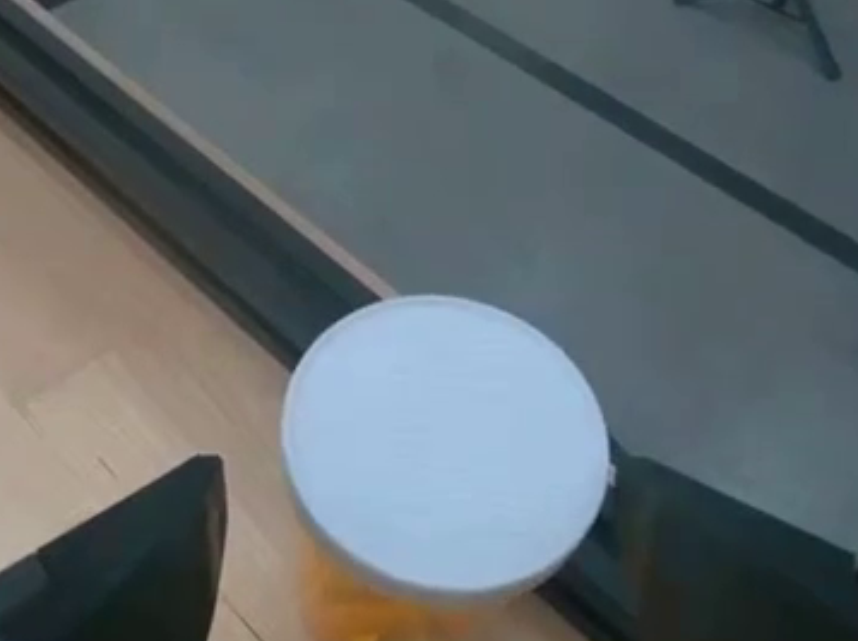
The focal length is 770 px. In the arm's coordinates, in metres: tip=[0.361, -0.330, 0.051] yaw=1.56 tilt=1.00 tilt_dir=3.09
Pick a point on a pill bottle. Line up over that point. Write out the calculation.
Pill bottle: at (438, 490)
Where the gripper would land: (426, 504)
Offset right in the image ≈ 0.000 m
Offset up in the image ≈ -0.004 m
Image right, in the arm's axes = (cos(yaw), sin(yaw)) = (cos(1.56), sin(1.56)) = (0.011, 1.000)
Image up, in the arm's axes = (-sin(yaw), cos(yaw)) = (-1.000, 0.011)
Move = offset right * image right + offset up * image up = 0.000 * (0.011, 1.000) + (-0.004) * (-1.000, 0.011) = (0.004, 0.000) m
Goal = tip + move = (0.361, -0.330) + (0.004, 0.000) = (0.365, -0.330) m
Distance to move = sqrt(0.004^2 + 0.000^2) = 0.004 m
Lined up to begin with (within 0.02 m)? 0.004 < 0.02, so yes
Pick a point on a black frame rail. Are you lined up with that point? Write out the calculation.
Black frame rail: at (140, 176)
Where the gripper would land: (426, 504)
Offset right in the image ≈ -0.062 m
Offset up in the image ≈ 0.107 m
Image right, in the arm's axes = (cos(yaw), sin(yaw)) = (cos(1.56), sin(1.56)) = (0.011, 1.000)
Image up, in the arm's axes = (-sin(yaw), cos(yaw)) = (-1.000, 0.011)
Move = offset right * image right + offset up * image up = -0.062 * (0.011, 1.000) + 0.107 * (-1.000, 0.011) = (-0.108, -0.061) m
Goal = tip + move = (0.361, -0.330) + (-0.108, -0.061) = (0.253, -0.391) m
Distance to move = sqrt((-0.108)^2 + (-0.061)^2) = 0.124 m
Lined up (within 0.02 m)? 0.124 >= 0.02, so no
